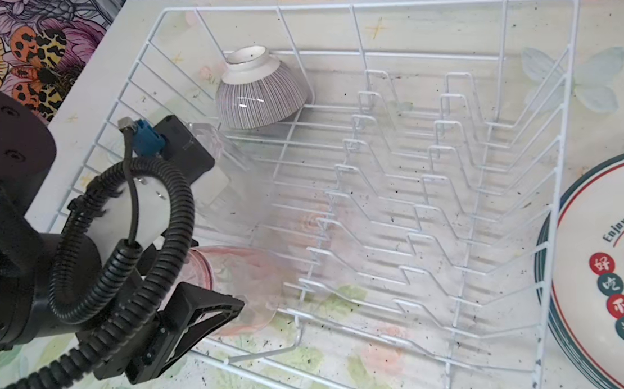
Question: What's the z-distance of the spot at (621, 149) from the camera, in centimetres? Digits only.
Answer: 32.6

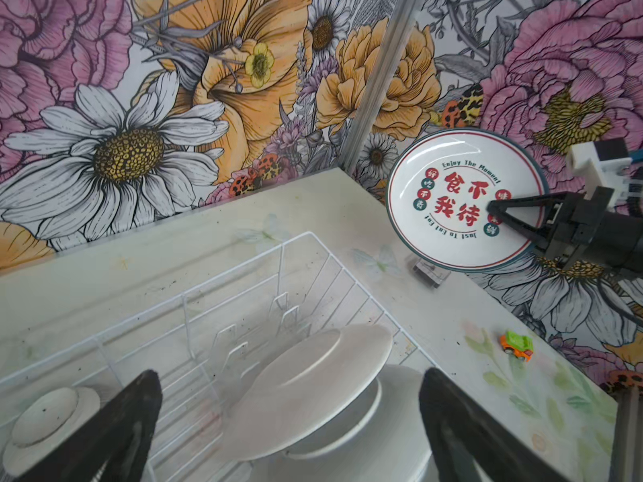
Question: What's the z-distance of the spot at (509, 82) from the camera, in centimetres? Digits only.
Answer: 53.2

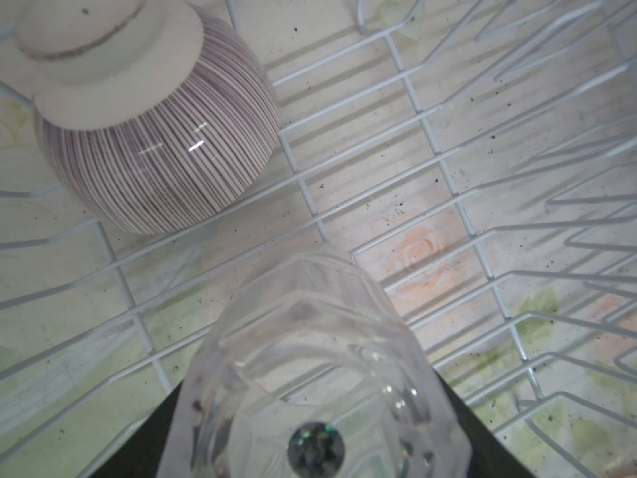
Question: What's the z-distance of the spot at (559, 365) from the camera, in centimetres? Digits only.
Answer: 19.6

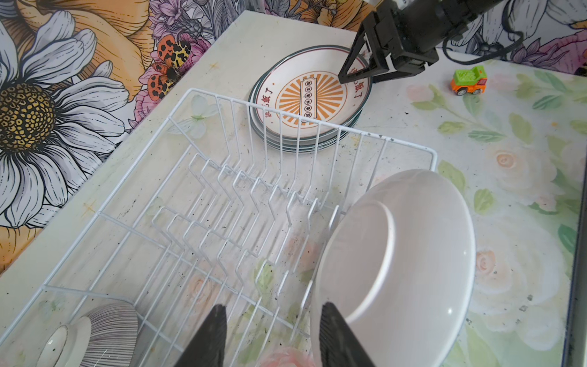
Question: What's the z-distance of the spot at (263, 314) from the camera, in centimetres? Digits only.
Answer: 30.1

